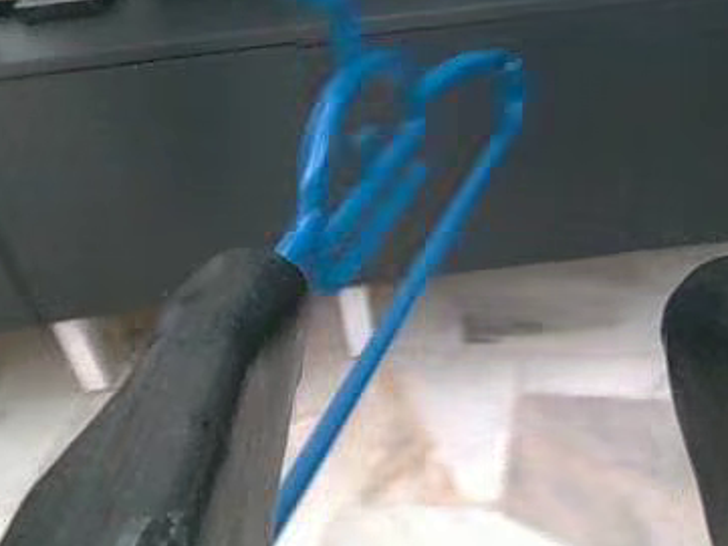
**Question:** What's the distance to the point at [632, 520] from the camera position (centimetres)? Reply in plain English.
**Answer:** The camera is 92.5cm from the point at [632, 520].

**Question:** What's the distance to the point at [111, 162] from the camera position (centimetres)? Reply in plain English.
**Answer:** The camera is 88.9cm from the point at [111, 162].

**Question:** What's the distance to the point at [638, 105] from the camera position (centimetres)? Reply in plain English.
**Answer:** The camera is 83.9cm from the point at [638, 105].

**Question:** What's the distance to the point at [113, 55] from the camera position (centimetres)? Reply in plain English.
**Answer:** The camera is 82.0cm from the point at [113, 55].

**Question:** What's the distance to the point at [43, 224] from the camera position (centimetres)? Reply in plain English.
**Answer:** The camera is 93.5cm from the point at [43, 224].

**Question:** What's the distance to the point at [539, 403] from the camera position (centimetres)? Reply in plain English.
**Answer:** The camera is 107.6cm from the point at [539, 403].

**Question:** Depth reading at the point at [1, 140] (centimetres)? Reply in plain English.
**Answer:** About 87.5cm from the camera.

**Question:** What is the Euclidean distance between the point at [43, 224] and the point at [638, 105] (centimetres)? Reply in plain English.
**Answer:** roughly 66.9cm

